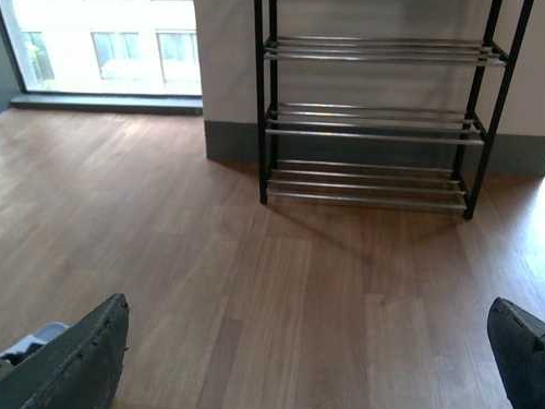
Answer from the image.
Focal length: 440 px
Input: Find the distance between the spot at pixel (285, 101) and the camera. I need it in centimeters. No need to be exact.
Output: 119 cm
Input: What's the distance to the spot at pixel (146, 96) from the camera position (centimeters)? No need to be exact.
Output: 168 cm
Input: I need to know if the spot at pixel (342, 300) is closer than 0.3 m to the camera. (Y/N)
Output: N
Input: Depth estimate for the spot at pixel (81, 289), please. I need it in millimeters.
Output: 830 mm
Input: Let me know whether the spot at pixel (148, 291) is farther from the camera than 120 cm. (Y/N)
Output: N
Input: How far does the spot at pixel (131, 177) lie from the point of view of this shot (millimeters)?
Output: 1209 mm
